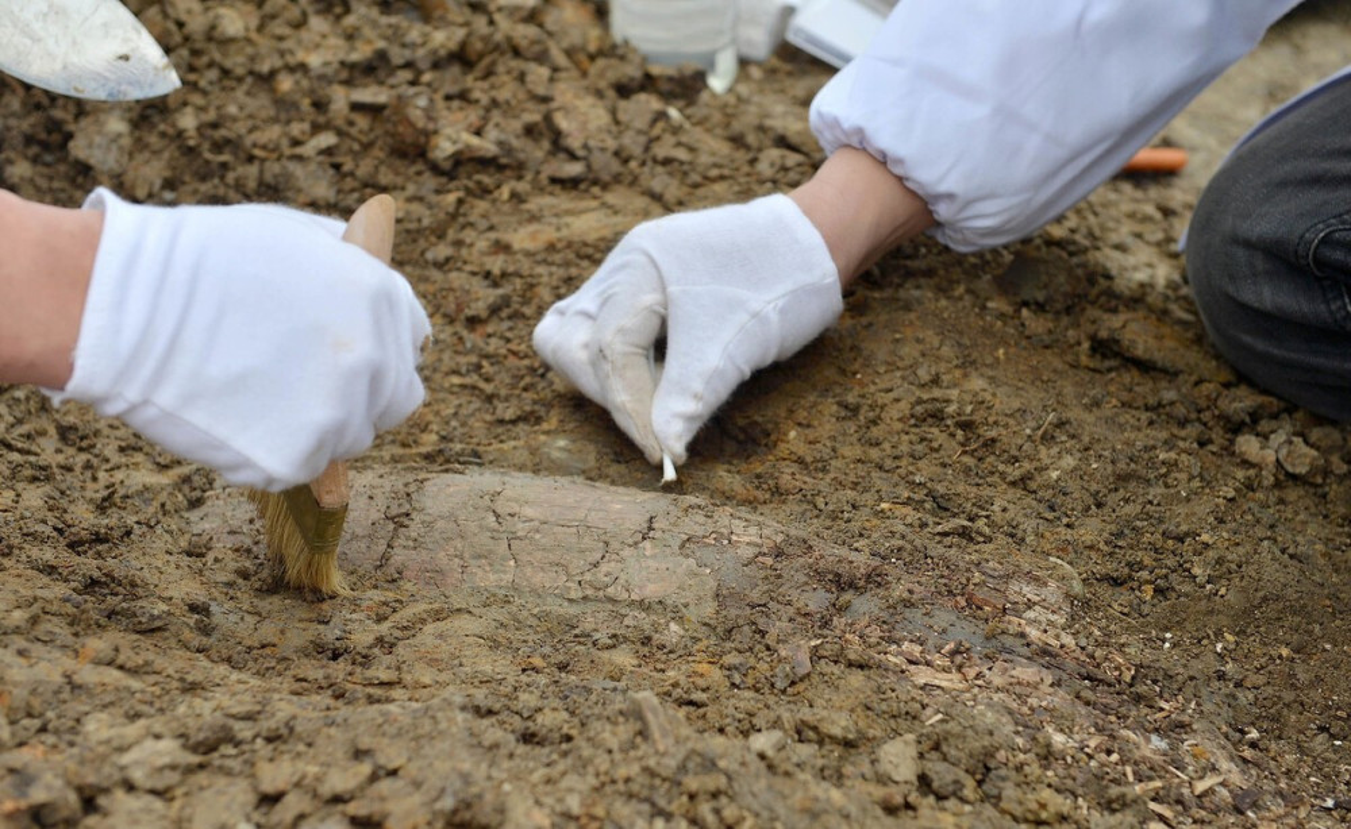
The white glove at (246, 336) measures 11 cm across.
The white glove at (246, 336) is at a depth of 56 cm.
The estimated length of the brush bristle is 5 cm.
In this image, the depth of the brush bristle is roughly 67 cm.
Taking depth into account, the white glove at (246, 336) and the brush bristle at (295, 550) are 13 cm apart.
